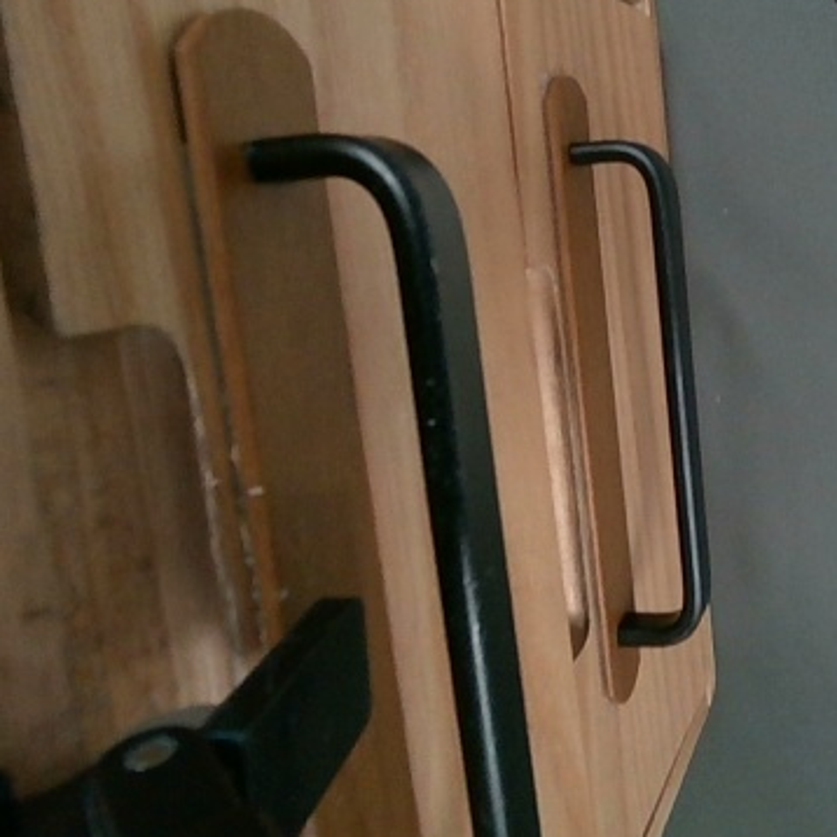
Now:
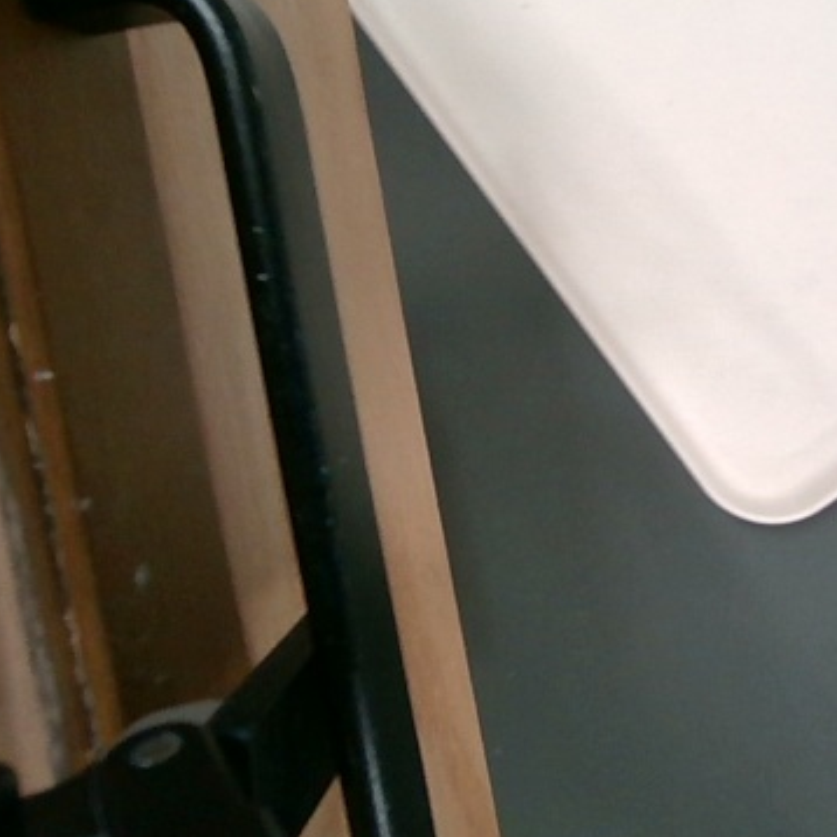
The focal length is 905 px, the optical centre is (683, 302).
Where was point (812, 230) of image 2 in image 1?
out of view
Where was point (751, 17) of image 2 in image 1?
out of view
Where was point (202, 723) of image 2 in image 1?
on the gripper
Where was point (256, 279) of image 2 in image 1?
moved
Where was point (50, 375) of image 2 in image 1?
moved
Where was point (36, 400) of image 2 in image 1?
moved
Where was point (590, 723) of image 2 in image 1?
out of view
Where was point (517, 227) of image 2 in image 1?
out of view
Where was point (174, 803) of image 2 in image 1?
on the gripper
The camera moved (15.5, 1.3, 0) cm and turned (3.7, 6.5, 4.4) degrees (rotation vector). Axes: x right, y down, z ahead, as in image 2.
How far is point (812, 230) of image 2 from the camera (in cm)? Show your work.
In image 1: out of view, so can't triangulate
Depth by eye ≈ 38.5 cm
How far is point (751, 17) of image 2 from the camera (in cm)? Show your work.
In image 1: out of view, so can't triangulate
Depth by eye ≈ 38.0 cm
